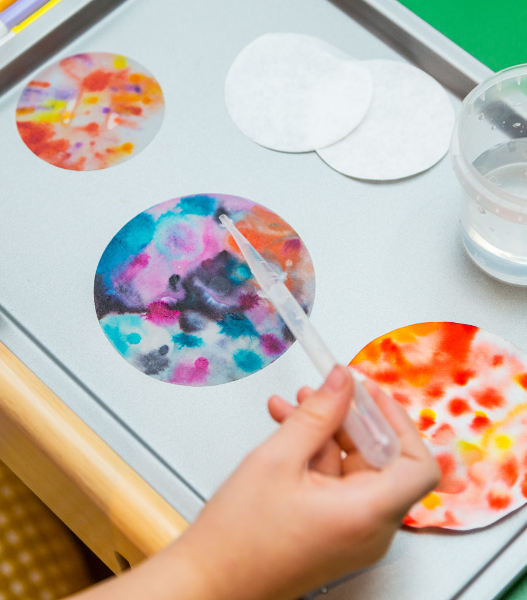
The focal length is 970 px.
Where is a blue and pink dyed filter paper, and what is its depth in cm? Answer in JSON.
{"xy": [199, 290], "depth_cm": 44.2}
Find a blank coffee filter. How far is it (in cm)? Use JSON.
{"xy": [296, 92], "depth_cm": 48.8}
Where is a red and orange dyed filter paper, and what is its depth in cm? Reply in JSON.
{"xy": [89, 111], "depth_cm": 48.7}
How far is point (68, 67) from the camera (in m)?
0.498
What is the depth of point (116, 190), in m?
0.468
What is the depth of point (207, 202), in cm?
46.1
